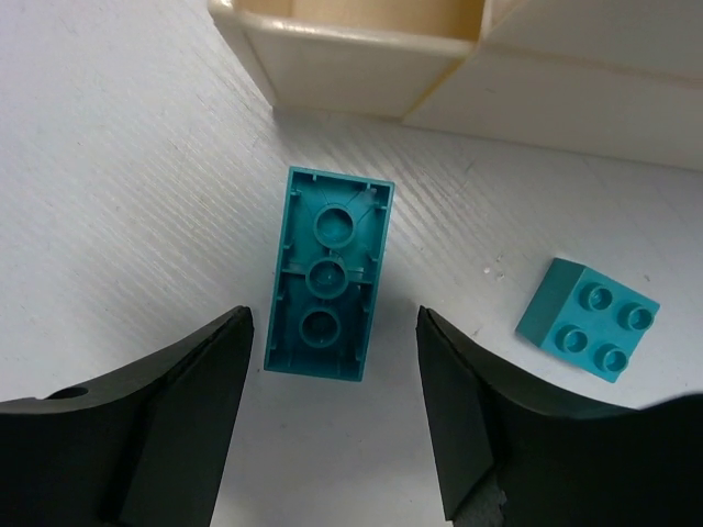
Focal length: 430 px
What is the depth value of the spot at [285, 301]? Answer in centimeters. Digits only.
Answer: 13.5
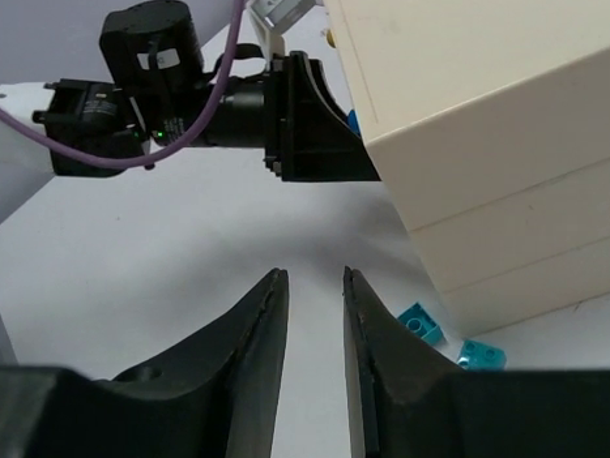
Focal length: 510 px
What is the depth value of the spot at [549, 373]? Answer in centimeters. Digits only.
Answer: 3.3
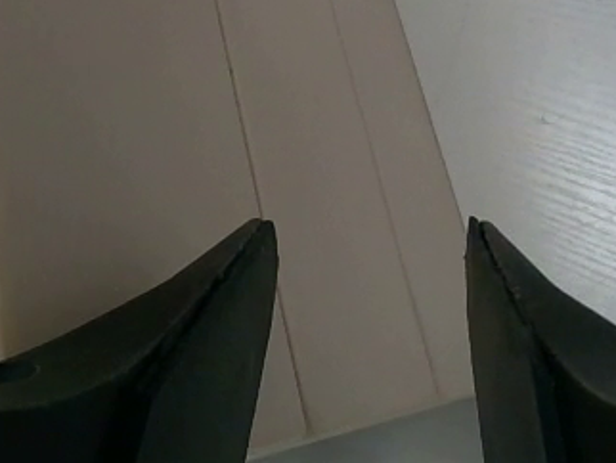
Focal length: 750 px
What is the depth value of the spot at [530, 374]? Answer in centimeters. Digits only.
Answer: 7.8
